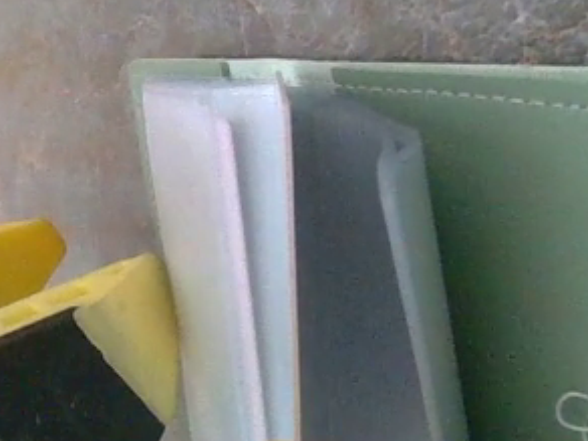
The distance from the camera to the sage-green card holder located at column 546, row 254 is 8.5 cm.
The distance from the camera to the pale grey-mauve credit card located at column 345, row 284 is 11.0 cm.
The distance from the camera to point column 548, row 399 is 8.9 cm.
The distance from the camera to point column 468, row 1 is 9.7 cm.
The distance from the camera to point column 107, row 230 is 29.4 cm.
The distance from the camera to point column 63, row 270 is 38.9 cm.
